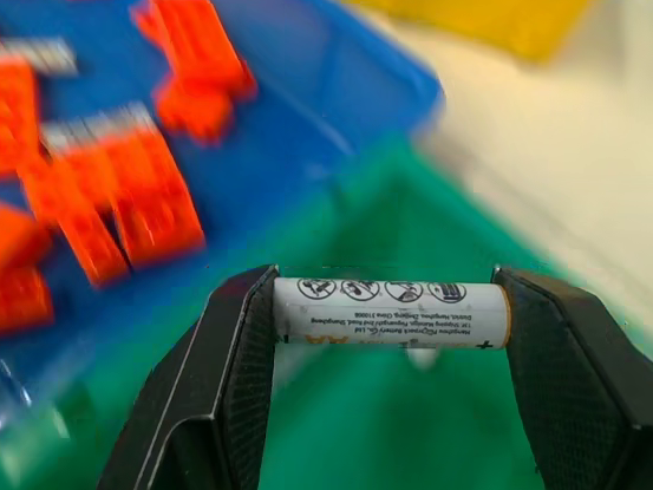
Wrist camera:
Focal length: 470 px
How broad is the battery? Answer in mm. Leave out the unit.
12

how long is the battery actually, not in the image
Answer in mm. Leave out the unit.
46

